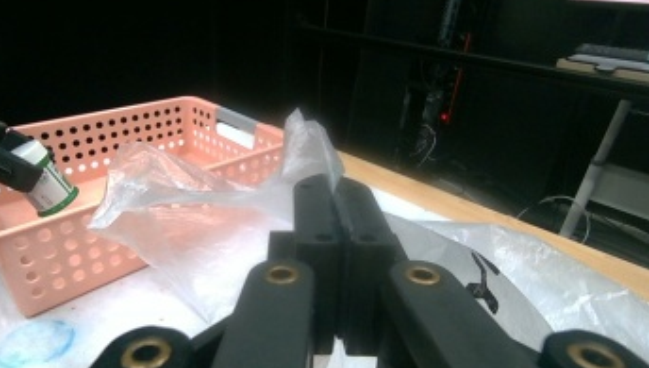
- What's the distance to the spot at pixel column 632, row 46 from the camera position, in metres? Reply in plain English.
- Seen from the camera, the spot at pixel column 632, row 46 lies at a depth of 1.54 m.
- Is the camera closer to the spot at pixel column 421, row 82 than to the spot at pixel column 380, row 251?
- no
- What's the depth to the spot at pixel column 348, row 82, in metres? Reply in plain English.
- The spot at pixel column 348, row 82 has a depth from the camera of 1.50 m.
